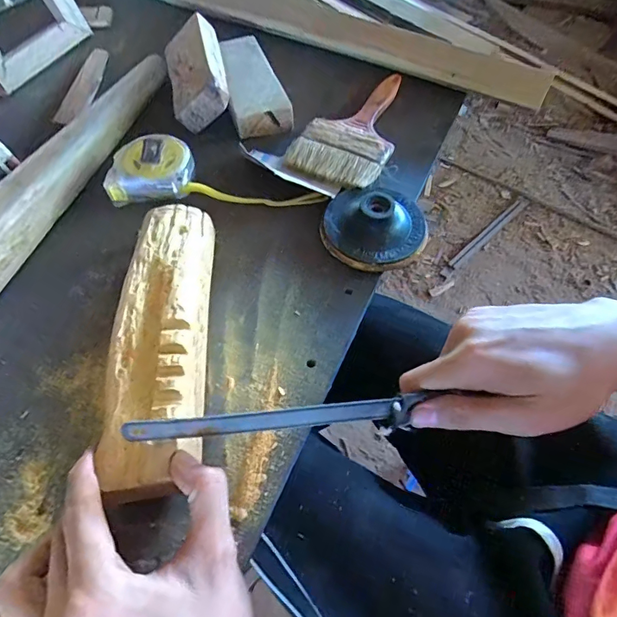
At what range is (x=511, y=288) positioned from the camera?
121.9 cm

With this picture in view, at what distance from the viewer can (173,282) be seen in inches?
11.82

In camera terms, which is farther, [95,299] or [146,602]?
[95,299]

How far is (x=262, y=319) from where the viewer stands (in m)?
0.34

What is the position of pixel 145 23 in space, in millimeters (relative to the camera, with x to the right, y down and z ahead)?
(-213, -373, 568)

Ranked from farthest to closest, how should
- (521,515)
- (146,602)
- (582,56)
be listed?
1. (582,56)
2. (521,515)
3. (146,602)

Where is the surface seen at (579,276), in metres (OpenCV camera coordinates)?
(0.779, -0.092, 1.221)

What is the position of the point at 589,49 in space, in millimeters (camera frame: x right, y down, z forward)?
(1148, -1061, 1719)

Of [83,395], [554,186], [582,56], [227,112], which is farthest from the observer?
[582,56]

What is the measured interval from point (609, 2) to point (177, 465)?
2.29m

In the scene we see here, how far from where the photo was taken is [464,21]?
1.79 m

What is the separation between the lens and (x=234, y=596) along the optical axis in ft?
0.70

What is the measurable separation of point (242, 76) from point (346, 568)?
48.3cm

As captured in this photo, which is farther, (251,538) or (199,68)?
(199,68)

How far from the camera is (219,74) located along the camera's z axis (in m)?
0.43

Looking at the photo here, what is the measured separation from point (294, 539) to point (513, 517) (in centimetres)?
20.4

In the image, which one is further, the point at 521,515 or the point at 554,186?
the point at 554,186

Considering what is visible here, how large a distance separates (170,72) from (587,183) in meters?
1.45

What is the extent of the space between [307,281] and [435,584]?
11.15 inches

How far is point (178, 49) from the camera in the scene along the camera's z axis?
46.6 centimetres

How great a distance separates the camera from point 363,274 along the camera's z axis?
356 millimetres

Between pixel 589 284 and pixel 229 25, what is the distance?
1.15 meters

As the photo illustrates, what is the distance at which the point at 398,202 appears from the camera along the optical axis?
383 millimetres
